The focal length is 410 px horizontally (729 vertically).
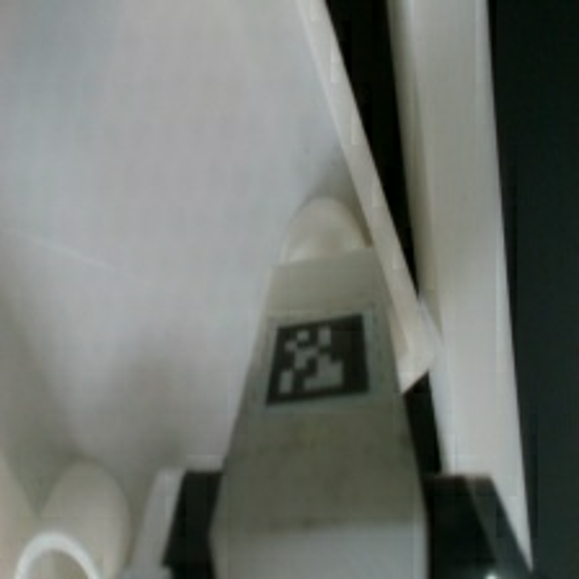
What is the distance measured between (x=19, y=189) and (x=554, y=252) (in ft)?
0.653

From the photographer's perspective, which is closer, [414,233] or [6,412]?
[414,233]

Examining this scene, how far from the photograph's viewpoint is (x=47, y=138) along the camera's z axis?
0.147 m

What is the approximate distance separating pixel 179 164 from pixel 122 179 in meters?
0.021

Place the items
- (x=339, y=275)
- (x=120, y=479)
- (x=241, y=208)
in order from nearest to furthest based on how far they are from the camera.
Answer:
(x=339, y=275), (x=241, y=208), (x=120, y=479)

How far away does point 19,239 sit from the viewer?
0.506 feet

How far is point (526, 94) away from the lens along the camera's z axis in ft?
0.470

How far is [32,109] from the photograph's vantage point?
0.145 m

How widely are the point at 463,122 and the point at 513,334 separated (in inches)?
2.58

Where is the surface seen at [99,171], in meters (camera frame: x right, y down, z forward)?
(-0.071, -0.023, 0.149)

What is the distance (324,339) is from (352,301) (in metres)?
0.012

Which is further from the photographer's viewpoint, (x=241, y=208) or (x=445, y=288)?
(x=241, y=208)

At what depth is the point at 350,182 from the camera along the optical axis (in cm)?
14.9

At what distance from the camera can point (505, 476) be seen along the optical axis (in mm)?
141

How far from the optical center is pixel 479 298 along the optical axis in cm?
12.9

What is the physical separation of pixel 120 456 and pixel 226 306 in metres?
0.059

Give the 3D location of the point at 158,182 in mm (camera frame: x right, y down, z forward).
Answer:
(-49, -21, 150)

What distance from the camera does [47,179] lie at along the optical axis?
0.150 meters

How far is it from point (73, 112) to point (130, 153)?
21 millimetres

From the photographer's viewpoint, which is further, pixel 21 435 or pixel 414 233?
pixel 21 435

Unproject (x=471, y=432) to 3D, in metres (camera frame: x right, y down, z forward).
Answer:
(0.060, 0.028, 0.138)

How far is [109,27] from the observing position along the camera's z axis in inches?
5.52

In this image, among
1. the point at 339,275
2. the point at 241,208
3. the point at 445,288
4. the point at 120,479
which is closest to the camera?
the point at 339,275
